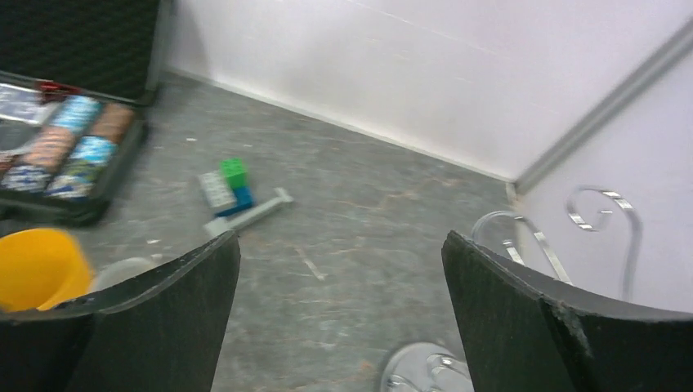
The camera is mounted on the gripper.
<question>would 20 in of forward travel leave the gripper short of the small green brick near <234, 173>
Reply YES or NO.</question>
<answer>NO</answer>
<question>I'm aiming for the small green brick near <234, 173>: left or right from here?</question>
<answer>left</answer>
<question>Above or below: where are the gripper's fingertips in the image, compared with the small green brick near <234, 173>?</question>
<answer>below</answer>
